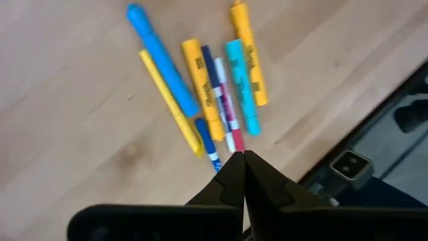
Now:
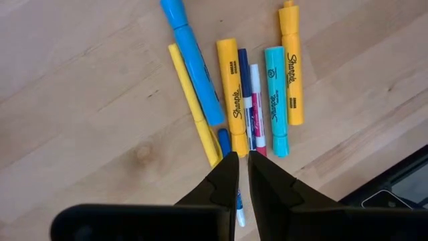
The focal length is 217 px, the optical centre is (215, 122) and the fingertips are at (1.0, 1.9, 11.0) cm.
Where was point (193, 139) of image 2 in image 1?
[174, 131]
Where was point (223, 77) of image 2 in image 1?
[191, 73]
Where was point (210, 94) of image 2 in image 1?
[183, 90]
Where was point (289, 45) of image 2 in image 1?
[244, 37]
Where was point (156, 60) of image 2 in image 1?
[129, 66]
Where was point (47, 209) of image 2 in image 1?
[52, 216]
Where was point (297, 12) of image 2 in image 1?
[246, 8]
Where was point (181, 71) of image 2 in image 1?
[154, 72]
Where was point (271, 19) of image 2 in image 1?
[225, 17]
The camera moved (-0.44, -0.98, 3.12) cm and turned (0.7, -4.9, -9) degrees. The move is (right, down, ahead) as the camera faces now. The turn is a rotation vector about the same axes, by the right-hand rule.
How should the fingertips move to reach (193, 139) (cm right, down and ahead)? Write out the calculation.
In image 1: (174, 131)
Lens distortion: small
Corrected for the turn = (174, 131) rotated by (-0.7, 4.9, 9) degrees = (192, 129)
Disparity in y = 129 - 139 = -10 px
Pixels from centre = 129 - 122 = 7 px
Depth = (focal length * move down - pixels from centre * move ahead) / disparity = (217 * (-0.98) - 7 * 3.12) / (-10) = (-212.66 - 21.84) / (-10) = -234.5 / (-10) = 23.4 cm
Right of the camera = (x - centre x) * depth / focal length = (193 - 215) * 23.4 / 217 = -2.4 cm
Down from the camera = (y - centre y) * depth / focal length = (139 - 122) * 23.4 / 217 = 1.8 cm
Offset = (right, down, depth) - fingertips = (-2.4, 1.8, 23.4) - (1.0, 1.9, 11.0) = (-3.4, -0.1, 12.4) cm
Between the fingers? no
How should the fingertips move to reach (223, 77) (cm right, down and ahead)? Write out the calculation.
In image 1: (191, 73)
Lens distortion: small
Corrected for the turn = (191, 73) rotated by (-0.7, 4.9, 9) degrees = (217, 74)
Disparity in x = 217 - 223 = -6 px, too small to triangulate
Estimated depth: about 20.5 cm
Right of the camera = (x - centre x) * depth / focal length = (223 - 215) * 20.5 / 217 = 0.8 cm
Down from the camera = (y - centre y) * depth / focal length = (77 - 122) * 20.5 / 217 = -4.3 cm
Offset = (right, down, depth) - fingertips = (0.8, -4.3, 20.5) - (1.0, 1.9, 11.0) = (-0.2, -6.2, 9.5) cm
Between the fingers? no
